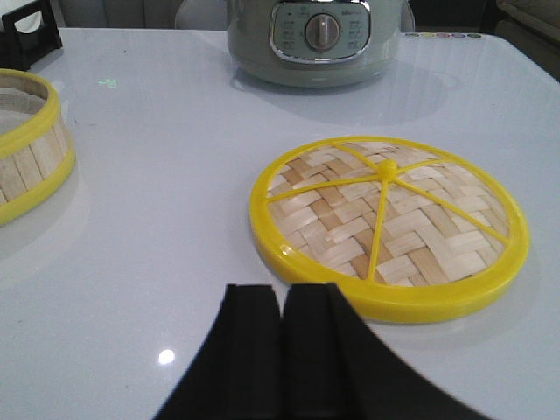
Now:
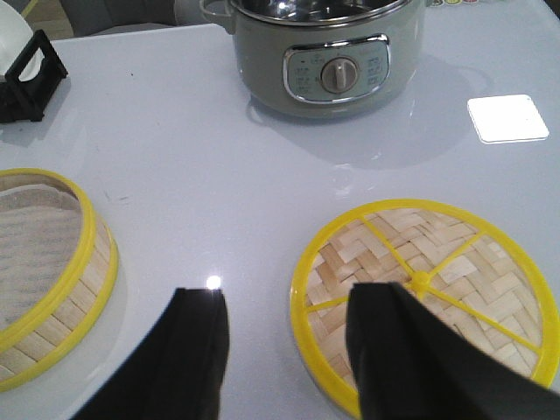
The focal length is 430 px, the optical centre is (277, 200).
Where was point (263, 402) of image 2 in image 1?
[208, 278]
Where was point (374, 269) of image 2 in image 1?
[341, 168]
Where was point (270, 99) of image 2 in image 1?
[255, 61]
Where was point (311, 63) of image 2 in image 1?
[296, 16]
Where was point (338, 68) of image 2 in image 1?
[321, 24]
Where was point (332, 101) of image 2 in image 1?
[315, 60]
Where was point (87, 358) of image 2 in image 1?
[17, 233]
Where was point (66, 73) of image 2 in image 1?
[61, 45]
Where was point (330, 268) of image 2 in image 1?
[296, 171]
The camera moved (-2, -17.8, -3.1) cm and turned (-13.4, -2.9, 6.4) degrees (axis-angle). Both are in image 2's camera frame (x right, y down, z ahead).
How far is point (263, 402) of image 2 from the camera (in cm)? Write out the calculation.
In image 1: (208, 278)
Lens distortion: small
With the camera's turn undone = (208, 278) rotated by (13.4, 2.9, -6.4) degrees = (234, 182)
Shift in y = 182 − 402 = -220 px
Pixels from centre = 182 − 200 = -18 px
Depth = (focal length × move down − pixels from centre × move ahead) / shift = (430 × (-17.8) − (-18) × (-3.1)) / (-220) = (-7654 − 55.8) / (-220) = -7709.8 / (-220) = 35.0 cm
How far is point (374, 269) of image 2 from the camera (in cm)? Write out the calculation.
In image 1: (341, 168)
Lens distortion: small
With the camera's turn undone = (341, 168) rotated by (13.4, 2.9, -6.4) degrees = (357, 54)
Shift in y = 54 − 269 = -215 px
Pixels from centre = 54 − 200 = -146 px
Depth = (focal length × move down − pixels from centre × move ahead) / shift = (430 × (-17.8) − (-146) × (-3.1)) / (-215) = (-7654 − 452.6) / (-215) = -8106.6 / (-215) = 37.7 cm
